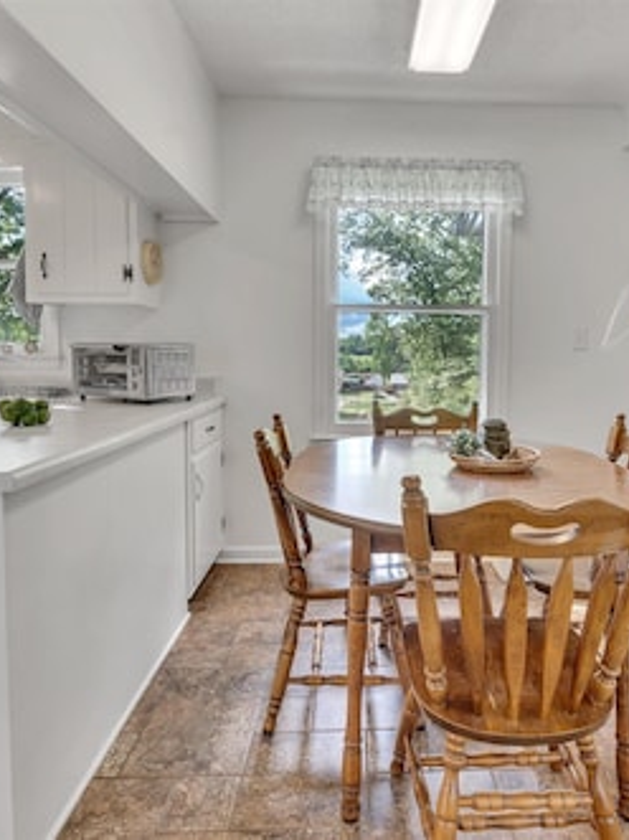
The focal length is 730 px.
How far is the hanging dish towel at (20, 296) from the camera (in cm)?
347.8
